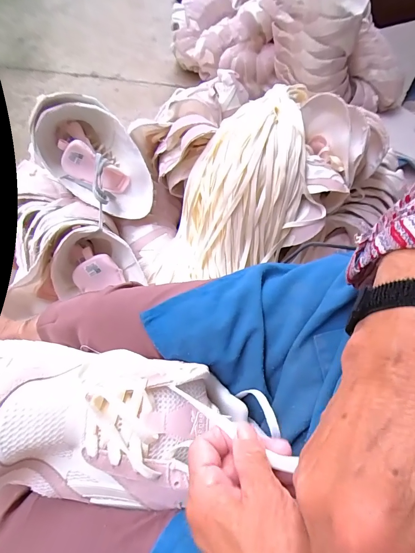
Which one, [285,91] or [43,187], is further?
[43,187]

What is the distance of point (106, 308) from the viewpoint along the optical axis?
332 millimetres

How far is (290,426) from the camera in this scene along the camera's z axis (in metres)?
0.289

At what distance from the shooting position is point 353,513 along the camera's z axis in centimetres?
12.0

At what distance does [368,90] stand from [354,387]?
1.052 meters

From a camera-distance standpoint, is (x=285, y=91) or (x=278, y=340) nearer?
(x=278, y=340)

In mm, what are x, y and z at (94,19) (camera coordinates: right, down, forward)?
(-475, -1074, 1306)

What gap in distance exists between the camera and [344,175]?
558mm

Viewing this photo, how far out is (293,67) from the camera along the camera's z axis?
859 mm

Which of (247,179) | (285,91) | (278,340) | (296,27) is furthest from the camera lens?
(296,27)

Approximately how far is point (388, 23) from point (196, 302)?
1311mm

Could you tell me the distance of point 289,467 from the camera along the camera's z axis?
0.672 feet

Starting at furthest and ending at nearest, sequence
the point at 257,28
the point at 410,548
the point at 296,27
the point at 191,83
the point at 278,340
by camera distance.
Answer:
the point at 191,83
the point at 257,28
the point at 296,27
the point at 278,340
the point at 410,548

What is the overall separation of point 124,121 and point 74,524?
105.7 cm

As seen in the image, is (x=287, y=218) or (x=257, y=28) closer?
(x=287, y=218)

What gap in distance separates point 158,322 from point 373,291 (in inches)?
7.44

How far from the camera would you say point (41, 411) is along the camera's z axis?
0.219 m

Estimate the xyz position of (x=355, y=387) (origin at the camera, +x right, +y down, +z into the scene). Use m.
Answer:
(0.077, 0.058, 0.163)

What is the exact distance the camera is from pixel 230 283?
328 mm

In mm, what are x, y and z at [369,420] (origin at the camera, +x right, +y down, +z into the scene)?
(75, 67, 144)

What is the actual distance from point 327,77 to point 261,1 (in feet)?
0.971

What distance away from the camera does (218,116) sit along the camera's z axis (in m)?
0.788

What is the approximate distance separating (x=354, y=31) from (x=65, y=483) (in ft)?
3.647
